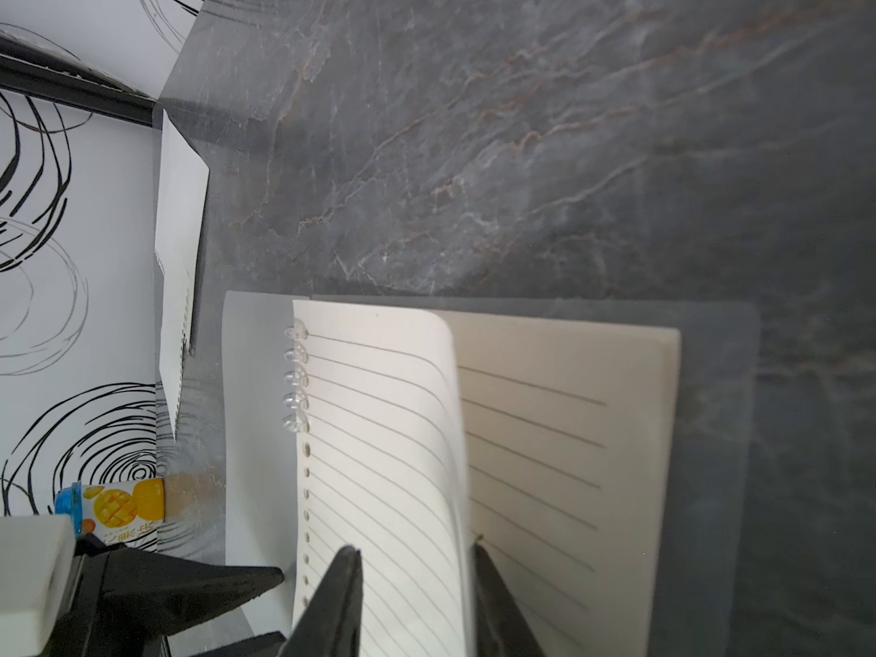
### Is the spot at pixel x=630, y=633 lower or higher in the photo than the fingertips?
In the photo, the spot at pixel x=630, y=633 appears lower than the fingertips.

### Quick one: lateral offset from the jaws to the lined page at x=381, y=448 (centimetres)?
About 1.1 centimetres to the left, I think.

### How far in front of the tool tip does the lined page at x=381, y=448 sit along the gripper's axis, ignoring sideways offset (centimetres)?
That'd be 4.6 centimetres.

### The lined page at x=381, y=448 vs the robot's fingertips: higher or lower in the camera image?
The lined page at x=381, y=448 is higher in the camera image.

